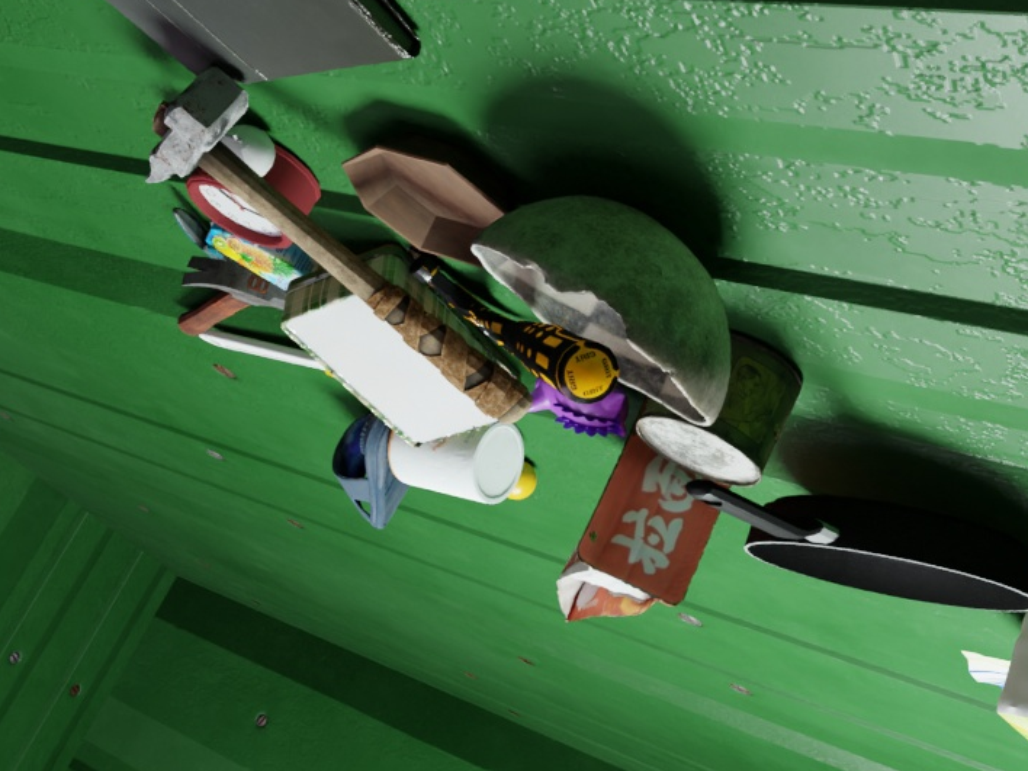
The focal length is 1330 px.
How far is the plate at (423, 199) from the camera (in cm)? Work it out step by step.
Edge pixels: (356, 154), (490, 226)
Actual span across the view ≈ 10.1 cm
Span in the image = sqrt((490 - 356)^2 + (226 - 154)^2) = 152 px
Depth = focal length * actual span / span in the image = 1330 * 10.1 / 152 = 88.4 cm
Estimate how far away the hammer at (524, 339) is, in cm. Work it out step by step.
Edge pixels: (415, 275), (616, 382)
Actual span across the view ≈ 15.1 cm
Span in the image = sqrt((616 - 415)^2 + (382 - 275)^2) = 228 px
Depth = focal length * actual span / span in the image = 1330 * 15.1 / 228 = 88.1 cm
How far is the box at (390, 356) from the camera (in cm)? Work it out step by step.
Edge pixels: (325, 272), (465, 433)
Actual span across the view ≈ 17.5 cm
Span in the image = sqrt((465 - 325)^2 + (433 - 272)^2) = 213 px
Depth = focal length * actual span / span in the image = 1330 * 17.5 / 213 = 109.3 cm
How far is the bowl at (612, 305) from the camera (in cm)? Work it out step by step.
Edge pixels: (483, 230), (720, 414)
Actual span across the view ≈ 18.0 cm
Span in the image = sqrt((720 - 483)^2 + (414 - 230)^2) = 300 px
Depth = focal length * actual span / span in the image = 1330 * 18.0 / 300 = 79.8 cm
